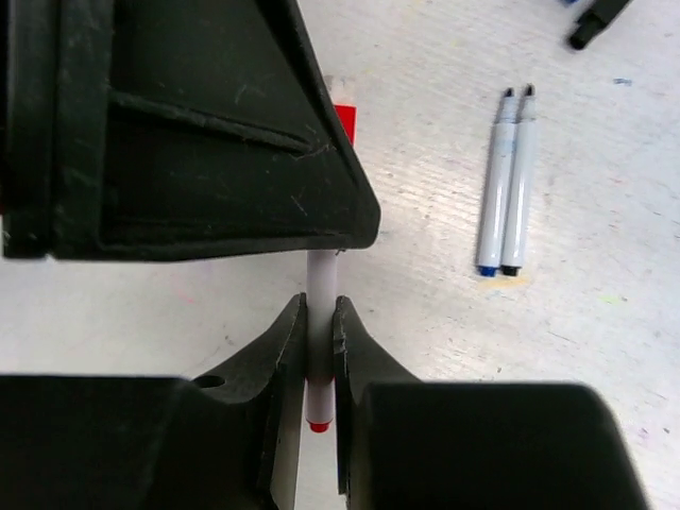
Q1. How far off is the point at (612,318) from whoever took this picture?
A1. 20.3 cm

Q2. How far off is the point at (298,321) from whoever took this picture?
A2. 11.8 cm

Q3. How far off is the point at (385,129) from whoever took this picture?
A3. 19.9 cm

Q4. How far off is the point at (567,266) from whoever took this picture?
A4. 20.1 cm

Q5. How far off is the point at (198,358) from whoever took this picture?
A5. 21.7 cm

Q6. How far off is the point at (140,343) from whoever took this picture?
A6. 21.8 cm

